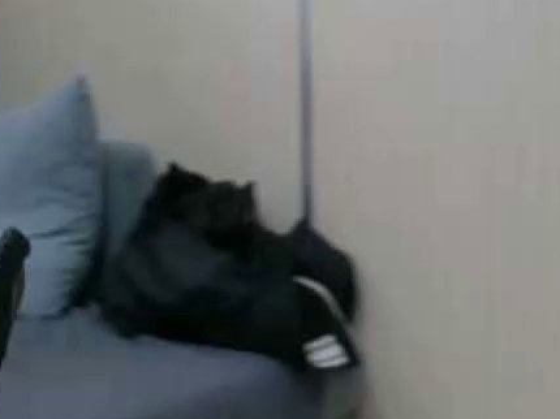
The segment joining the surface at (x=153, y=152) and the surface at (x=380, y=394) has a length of 0.7 m.
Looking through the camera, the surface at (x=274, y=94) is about 1.3 m away.
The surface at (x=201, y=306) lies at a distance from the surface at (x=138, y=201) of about 0.5 m.
